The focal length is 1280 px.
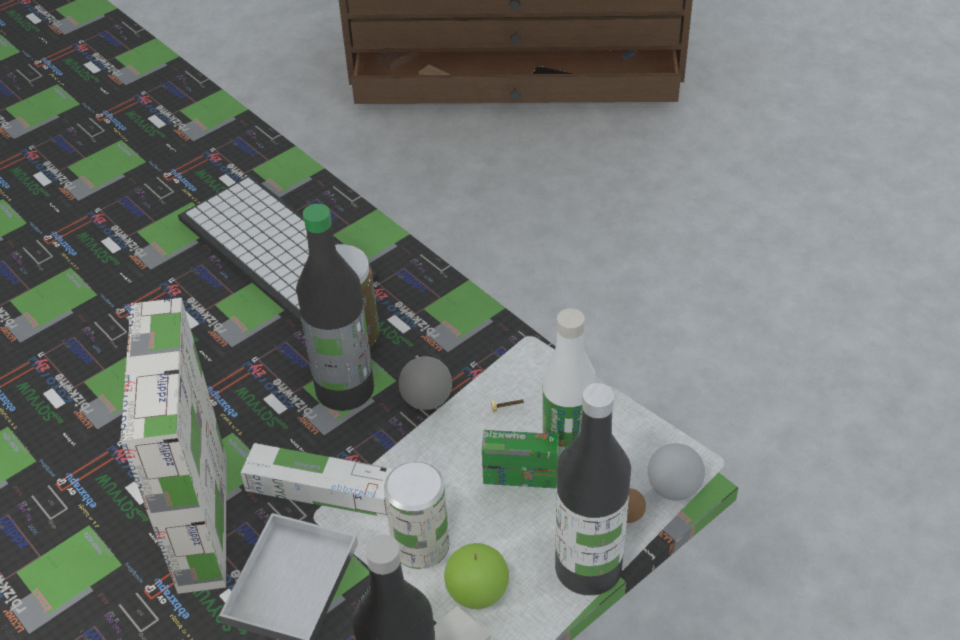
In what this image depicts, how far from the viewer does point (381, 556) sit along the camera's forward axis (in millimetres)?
1118

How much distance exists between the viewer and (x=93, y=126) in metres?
2.04

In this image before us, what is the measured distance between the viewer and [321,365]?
156.7 centimetres

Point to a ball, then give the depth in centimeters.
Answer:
(676, 471), 146.8 centimeters

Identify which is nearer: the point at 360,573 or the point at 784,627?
the point at 360,573

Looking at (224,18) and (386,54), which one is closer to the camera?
(386,54)

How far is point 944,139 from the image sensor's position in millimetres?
3153

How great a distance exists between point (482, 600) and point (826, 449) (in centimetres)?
131.4

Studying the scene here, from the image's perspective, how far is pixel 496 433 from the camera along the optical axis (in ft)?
4.92

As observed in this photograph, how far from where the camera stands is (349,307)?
4.927ft

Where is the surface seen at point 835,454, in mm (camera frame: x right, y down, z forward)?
(693, 262, 2501)

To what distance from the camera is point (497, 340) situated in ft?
5.57

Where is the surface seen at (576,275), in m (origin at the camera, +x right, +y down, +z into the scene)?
(0.215, -0.099, 2.863)

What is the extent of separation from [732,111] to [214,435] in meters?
2.10

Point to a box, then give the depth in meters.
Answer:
(175, 445), 1.260 meters

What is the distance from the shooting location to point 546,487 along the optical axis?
152.9 cm

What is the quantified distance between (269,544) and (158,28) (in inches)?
96.56

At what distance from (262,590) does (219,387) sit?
1.045 feet

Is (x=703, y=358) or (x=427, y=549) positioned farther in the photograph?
(x=703, y=358)
